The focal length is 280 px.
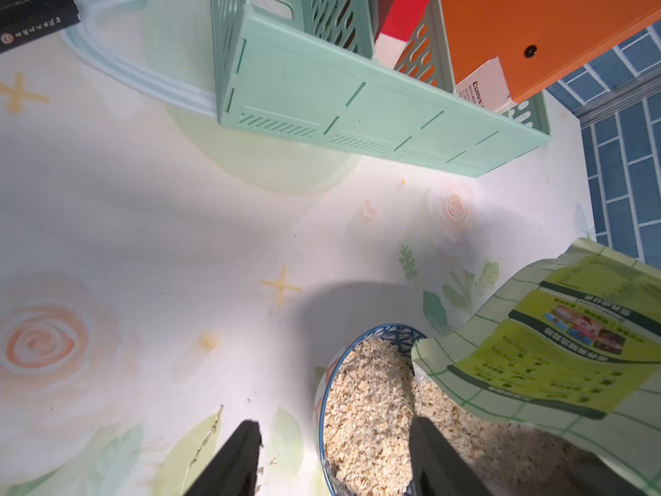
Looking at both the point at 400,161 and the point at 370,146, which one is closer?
the point at 370,146

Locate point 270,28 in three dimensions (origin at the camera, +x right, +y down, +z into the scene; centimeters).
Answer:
(-3.1, -10.7, 15.2)

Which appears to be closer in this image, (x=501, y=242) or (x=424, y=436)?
(x=424, y=436)

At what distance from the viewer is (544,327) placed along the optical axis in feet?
0.580

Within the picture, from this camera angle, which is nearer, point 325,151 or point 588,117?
point 325,151

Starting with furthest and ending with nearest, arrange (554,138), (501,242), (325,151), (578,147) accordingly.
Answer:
1. (578,147)
2. (554,138)
3. (501,242)
4. (325,151)

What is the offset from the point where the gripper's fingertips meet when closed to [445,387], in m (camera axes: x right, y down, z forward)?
(0.072, 0.027, 0.079)

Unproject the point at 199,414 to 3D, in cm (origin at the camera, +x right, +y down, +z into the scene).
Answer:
(-8.5, 10.1, 17.6)

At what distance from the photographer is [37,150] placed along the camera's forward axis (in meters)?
0.166

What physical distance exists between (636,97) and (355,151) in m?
0.688

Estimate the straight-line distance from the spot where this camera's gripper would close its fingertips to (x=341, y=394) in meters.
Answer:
0.111

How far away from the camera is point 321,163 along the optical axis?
0.852 ft

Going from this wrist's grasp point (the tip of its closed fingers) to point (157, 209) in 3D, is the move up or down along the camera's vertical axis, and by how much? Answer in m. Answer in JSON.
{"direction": "up", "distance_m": 0.080}

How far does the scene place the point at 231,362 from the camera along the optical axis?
19.1 cm

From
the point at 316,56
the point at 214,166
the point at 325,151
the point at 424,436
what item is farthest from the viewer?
the point at 325,151

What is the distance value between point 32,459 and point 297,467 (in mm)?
151

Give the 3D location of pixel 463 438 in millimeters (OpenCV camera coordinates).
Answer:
(106, 142, 210)

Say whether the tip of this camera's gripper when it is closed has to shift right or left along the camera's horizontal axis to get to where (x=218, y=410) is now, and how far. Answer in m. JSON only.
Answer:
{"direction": "left", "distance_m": 0.077}

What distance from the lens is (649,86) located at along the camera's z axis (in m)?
0.549

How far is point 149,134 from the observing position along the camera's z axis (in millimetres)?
196

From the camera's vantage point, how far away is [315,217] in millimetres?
246

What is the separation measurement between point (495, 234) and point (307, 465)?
0.345 metres

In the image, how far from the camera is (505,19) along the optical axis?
9.45 inches

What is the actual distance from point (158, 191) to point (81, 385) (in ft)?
0.381

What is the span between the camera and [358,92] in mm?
202

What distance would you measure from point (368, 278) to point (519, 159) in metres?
0.364

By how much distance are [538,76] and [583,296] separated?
166mm
